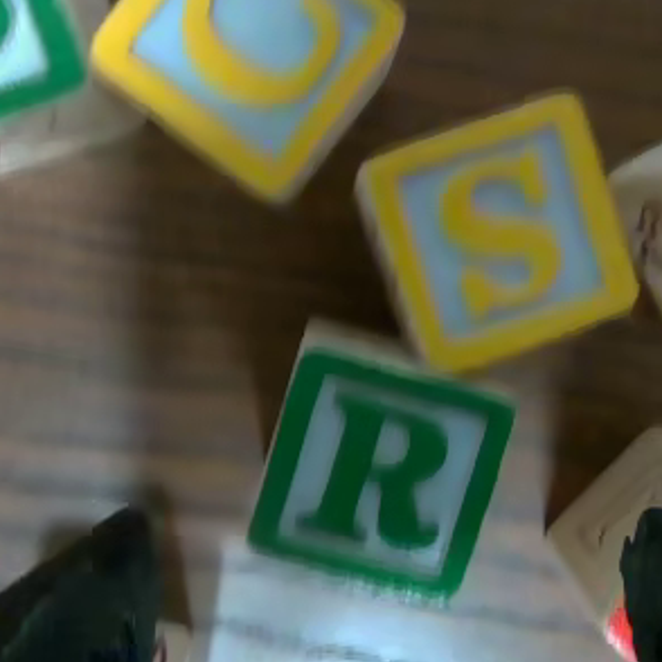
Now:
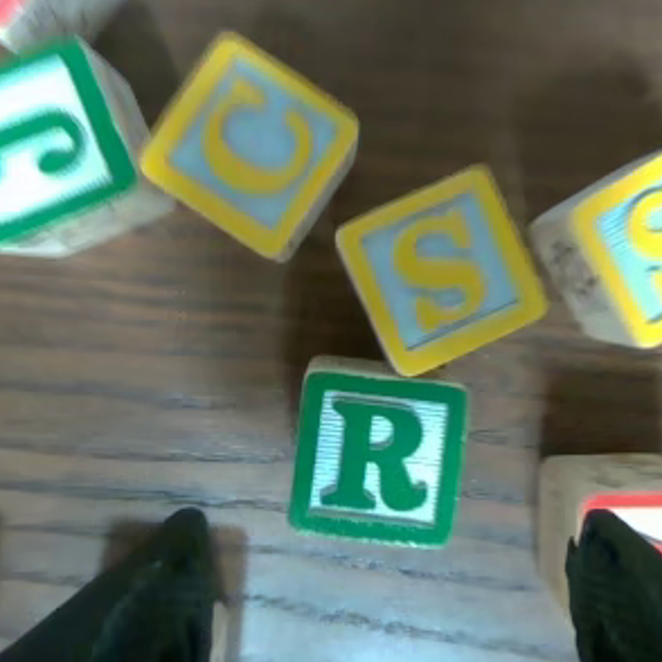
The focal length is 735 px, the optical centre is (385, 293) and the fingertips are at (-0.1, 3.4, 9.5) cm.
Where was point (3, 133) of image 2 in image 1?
out of view
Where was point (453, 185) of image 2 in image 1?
[529, 115]
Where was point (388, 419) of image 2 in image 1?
[404, 427]
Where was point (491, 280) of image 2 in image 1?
[570, 250]
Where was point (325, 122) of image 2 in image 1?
[358, 10]
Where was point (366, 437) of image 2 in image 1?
[371, 447]
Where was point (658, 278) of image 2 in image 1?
out of view
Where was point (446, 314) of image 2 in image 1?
[505, 292]
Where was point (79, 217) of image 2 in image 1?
[5, 123]
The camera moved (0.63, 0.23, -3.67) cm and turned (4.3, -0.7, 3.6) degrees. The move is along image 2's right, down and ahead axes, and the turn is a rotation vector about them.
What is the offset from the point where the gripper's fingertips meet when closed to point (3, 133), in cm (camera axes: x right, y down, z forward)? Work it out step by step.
Match in image 1: out of view, so can't triangulate
Depth by eye ≈ 12.7 cm
Right of the camera = (x - centre x) * depth / focal length = (3 - 385) * 12.7 / 735 = -6.6 cm
Down from the camera = (y - centre y) * depth / focal length = (133 - 293) * 12.7 / 735 = -2.8 cm
From the fingertips = (right, down, depth) - fingertips = (-6.6, -2.8, 12.7) - (-0.1, 3.4, 9.5) = (-6.5, -6.2, 3.2) cm
Is that point where the fingertips would close? no
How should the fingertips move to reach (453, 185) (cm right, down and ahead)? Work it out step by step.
Match in image 1: (529, 115)
Lens distortion: small
Corrected for the turn = (529, 115) rotated by (-4.3, 0.7, -3.6) degrees = (526, 163)
Disparity in x = 526 - 453 = 73 px
Pixels from centre = 526 - 385 = 141 px
Depth = (focal length * move right - pixels from centre * move ahead) / disparity = (735 * 0.63 - 141 * (-3.67)) / 73 = (463.05 - (-517.47)) / 73 = 980.52 / 73 = 13.4 cm
Right of the camera = (x - centre x) * depth / focal length = (453 - 385) * 13.4 / 735 = 1.2 cm
Down from the camera = (y - centre y) * depth / focal length = (185 - 293) * 13.4 / 735 = -2.0 cm
From the fingertips = (right, down, depth) - fingertips = (1.2, -2.0, 13.4) - (-0.1, 3.4, 9.5) = (1.3, -5.4, 3.9) cm
Is that point where the fingertips would close? no
